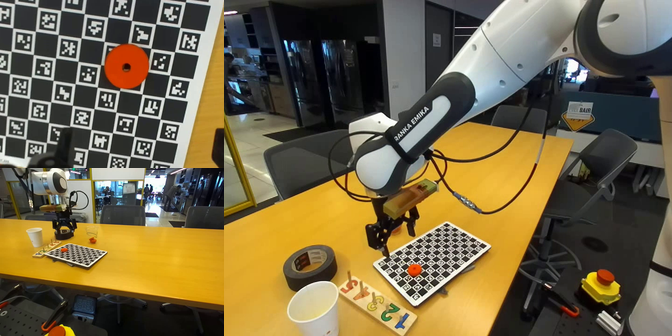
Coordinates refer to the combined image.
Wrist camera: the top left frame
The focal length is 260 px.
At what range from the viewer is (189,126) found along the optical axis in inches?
9.28

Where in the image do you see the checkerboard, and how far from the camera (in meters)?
(27, 78), 0.231 meters

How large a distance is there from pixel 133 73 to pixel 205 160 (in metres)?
0.113

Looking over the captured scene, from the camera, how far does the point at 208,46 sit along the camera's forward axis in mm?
224

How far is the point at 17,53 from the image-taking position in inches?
8.97

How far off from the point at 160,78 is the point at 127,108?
0.039 metres

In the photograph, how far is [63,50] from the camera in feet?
0.744

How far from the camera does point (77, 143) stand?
0.788 ft

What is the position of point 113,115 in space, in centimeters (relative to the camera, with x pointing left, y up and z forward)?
(-0.2, -2.9, 23.5)

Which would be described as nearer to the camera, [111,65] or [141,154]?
[111,65]

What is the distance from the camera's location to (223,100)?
0.801ft

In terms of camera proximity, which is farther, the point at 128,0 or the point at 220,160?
the point at 128,0

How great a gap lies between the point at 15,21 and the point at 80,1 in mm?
59

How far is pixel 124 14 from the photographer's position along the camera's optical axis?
221 millimetres

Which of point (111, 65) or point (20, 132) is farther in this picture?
point (20, 132)

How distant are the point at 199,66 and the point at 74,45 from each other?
108 millimetres

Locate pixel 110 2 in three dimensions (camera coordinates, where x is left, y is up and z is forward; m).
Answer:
(0.001, 0.067, 0.220)

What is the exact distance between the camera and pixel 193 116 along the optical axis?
0.234 metres
